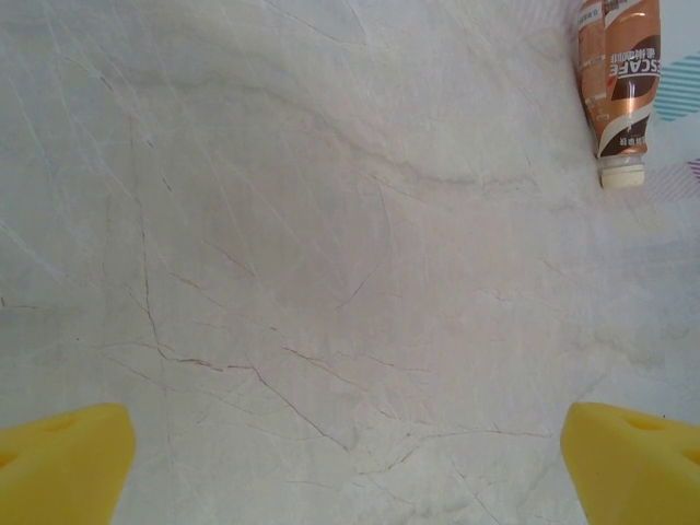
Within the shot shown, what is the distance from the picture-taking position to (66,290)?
0.435ft

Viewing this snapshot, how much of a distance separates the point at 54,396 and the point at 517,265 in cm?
26.3

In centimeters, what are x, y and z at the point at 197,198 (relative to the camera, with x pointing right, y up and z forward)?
(-5.5, 2.5, 16.2)

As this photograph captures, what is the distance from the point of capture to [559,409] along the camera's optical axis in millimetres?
298

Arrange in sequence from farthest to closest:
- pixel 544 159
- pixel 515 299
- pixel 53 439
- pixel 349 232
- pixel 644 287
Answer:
pixel 644 287, pixel 544 159, pixel 515 299, pixel 349 232, pixel 53 439

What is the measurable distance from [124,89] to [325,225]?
0.310ft

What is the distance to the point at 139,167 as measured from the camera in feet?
0.49

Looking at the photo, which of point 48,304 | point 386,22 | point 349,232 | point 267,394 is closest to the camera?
point 48,304

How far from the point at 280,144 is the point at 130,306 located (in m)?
0.09

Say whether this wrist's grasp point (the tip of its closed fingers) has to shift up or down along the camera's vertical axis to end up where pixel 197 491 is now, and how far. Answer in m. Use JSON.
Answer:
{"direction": "down", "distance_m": 0.044}

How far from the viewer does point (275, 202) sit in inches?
7.17

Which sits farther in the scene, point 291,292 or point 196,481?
point 291,292

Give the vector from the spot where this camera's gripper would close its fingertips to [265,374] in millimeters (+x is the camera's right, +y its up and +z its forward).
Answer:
(-32, -8, 76)

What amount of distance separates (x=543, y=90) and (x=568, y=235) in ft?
0.40

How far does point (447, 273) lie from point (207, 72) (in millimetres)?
158

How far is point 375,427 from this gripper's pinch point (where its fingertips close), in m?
0.11

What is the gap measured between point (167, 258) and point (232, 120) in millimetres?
63

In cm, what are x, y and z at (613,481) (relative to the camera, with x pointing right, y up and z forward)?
(4.9, -4.0, 7.8)

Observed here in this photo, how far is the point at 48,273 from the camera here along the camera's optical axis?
131 millimetres

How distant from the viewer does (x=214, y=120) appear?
0.17 m

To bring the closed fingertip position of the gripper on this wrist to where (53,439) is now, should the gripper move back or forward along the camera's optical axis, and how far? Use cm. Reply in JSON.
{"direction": "back", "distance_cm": 2.0}

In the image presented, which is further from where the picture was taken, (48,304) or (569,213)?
(569,213)

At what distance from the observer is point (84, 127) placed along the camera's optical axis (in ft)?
0.47

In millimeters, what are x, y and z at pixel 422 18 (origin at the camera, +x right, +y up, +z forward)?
(48, 151, 262)

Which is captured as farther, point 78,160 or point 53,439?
point 78,160

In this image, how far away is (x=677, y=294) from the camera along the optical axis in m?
0.48

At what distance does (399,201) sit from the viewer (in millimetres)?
228
